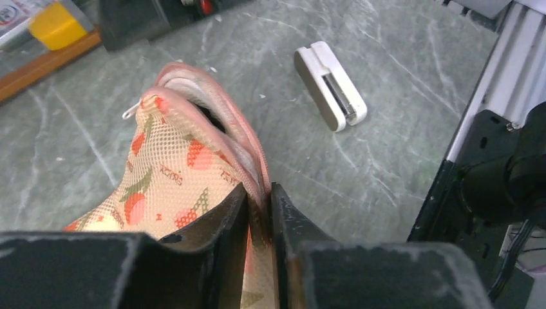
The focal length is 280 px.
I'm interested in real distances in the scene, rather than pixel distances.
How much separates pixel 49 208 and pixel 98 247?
0.312 m

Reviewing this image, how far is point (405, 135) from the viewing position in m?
0.319

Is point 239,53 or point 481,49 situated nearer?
point 239,53

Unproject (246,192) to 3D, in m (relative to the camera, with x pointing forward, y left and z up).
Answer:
(0.128, 0.012, -0.017)

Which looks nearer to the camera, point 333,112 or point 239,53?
point 333,112

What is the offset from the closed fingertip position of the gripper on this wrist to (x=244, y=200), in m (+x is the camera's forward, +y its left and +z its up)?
(-0.029, 0.006, -0.002)

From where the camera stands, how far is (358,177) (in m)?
0.301

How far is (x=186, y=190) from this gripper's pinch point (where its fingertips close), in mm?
51

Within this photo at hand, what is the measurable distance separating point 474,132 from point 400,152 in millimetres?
89

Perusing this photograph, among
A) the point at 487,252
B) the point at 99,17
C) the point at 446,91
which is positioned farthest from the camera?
the point at 446,91

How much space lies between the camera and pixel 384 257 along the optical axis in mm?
33

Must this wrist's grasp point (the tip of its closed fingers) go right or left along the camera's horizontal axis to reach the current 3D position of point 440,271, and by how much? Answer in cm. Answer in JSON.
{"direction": "right", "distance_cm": 2.5}

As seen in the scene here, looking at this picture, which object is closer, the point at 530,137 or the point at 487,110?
the point at 530,137

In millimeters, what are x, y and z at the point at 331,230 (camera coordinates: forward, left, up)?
(283, -61, -76)

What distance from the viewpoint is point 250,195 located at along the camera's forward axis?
0.130 metres

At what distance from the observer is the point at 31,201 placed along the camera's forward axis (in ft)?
0.890

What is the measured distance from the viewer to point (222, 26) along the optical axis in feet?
1.135

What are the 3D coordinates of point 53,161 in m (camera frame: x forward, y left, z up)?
(0.284, 0.227, -0.005)

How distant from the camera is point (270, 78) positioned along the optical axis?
0.329m

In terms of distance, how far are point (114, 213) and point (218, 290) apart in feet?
0.676

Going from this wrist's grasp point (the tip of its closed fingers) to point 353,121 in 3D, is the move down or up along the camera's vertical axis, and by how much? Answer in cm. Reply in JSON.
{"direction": "up", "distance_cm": 5.4}

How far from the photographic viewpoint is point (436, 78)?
34.5 centimetres

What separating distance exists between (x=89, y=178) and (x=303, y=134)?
0.751 feet

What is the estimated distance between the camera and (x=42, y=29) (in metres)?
0.282

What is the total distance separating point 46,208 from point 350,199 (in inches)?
12.04

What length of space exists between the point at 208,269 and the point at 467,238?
313 millimetres

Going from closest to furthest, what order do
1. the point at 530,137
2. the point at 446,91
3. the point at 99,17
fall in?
the point at 99,17, the point at 530,137, the point at 446,91
